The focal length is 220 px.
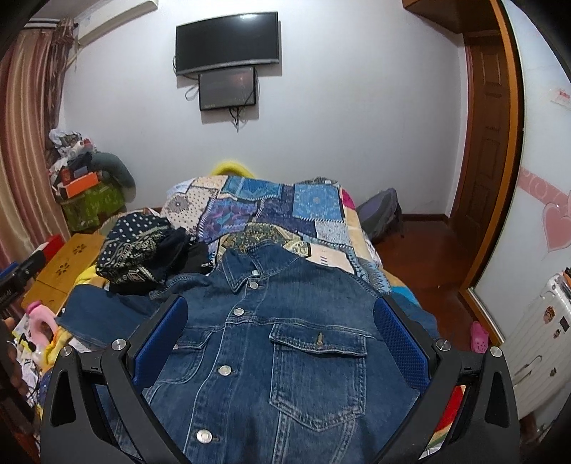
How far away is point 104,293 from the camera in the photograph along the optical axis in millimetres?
431

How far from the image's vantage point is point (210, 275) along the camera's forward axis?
445 mm

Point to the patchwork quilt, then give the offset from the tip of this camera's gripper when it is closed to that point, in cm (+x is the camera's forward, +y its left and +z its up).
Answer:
(285, 210), offset (68.8, -2.3, 13.5)

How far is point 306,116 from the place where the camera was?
4.510ft

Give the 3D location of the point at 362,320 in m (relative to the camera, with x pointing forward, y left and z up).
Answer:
(0.315, -0.132, -0.132)

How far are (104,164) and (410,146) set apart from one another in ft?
7.88

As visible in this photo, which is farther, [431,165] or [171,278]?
[431,165]

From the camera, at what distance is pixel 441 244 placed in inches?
59.25

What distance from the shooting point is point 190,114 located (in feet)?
4.30

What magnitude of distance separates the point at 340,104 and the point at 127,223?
58.59 inches

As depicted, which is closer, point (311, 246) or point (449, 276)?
point (311, 246)

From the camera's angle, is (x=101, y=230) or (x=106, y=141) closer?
(x=101, y=230)

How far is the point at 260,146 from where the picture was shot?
58.30 inches

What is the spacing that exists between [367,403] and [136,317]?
0.46 meters

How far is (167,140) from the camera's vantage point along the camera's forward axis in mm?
1391

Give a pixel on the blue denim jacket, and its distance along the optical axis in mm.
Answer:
(279,349), 253 mm

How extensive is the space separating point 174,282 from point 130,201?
1.67 metres

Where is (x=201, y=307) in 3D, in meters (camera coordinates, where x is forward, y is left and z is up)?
(0.388, 0.148, -0.135)

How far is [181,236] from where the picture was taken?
53.7 cm
